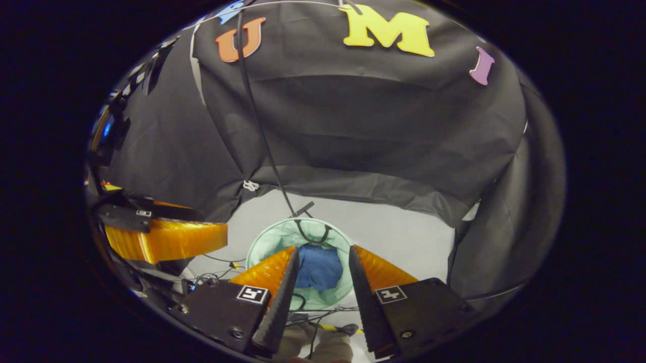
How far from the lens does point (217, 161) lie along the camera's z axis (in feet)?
2.648

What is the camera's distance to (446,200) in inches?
38.65

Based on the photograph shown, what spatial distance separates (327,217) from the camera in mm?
1209

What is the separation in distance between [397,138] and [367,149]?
175mm

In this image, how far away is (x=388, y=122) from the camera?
632mm

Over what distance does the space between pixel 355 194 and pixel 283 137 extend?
69.7 centimetres

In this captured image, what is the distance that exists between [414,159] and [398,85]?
0.486m

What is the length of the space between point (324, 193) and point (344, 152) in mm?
474

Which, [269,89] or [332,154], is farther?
[332,154]

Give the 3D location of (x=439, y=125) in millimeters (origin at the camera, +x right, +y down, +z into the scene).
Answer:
(561, -380, 552)

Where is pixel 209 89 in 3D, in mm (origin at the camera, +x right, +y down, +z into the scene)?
(-530, -593, 500)

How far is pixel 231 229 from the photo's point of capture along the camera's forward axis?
38.26 inches

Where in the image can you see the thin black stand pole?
[264,138]

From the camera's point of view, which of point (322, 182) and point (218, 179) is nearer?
point (218, 179)

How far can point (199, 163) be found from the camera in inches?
29.70

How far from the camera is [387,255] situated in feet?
3.273

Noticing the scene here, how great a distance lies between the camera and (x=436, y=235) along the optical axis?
39.87 inches

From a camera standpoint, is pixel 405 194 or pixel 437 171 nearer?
pixel 437 171
